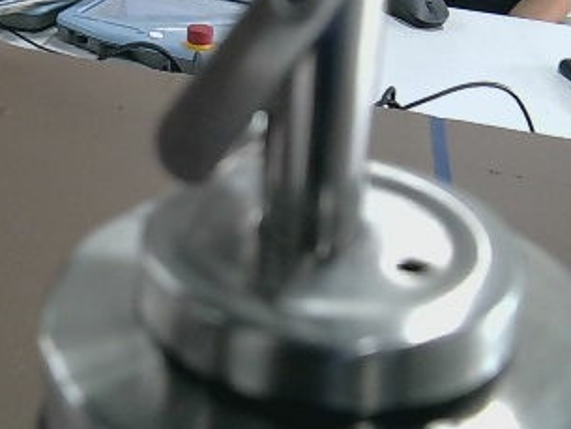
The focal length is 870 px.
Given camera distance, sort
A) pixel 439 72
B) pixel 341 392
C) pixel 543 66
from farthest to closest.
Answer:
1. pixel 543 66
2. pixel 439 72
3. pixel 341 392

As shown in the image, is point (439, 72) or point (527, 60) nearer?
point (439, 72)

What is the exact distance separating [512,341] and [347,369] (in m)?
0.031

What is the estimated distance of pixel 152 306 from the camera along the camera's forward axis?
0.139 metres

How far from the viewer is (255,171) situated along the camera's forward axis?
0.524 ft

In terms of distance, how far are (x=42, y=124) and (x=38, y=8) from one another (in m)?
0.459

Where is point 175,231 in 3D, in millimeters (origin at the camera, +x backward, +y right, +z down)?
(-147, -19, 3)

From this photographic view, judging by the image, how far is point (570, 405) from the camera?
0.142 metres

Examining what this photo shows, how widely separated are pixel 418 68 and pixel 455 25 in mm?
214

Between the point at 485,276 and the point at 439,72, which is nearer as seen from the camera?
the point at 485,276

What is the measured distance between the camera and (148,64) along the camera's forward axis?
2.913 feet

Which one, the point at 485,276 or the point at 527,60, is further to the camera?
the point at 527,60

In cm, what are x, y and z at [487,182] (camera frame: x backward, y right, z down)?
(-56.3, 12.6, -2.0)

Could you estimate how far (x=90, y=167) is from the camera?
1.635 ft

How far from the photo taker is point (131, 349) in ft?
0.464

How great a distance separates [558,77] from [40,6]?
619 millimetres

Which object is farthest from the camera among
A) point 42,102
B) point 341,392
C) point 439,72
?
point 439,72

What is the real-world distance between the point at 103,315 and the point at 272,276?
0.032m

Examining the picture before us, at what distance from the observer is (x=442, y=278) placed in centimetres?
13.9

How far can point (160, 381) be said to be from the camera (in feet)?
0.448

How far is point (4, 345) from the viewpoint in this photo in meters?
0.354

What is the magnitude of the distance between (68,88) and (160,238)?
475 mm

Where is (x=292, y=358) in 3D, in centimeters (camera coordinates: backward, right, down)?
(-12.7, 0.1, 2.1)
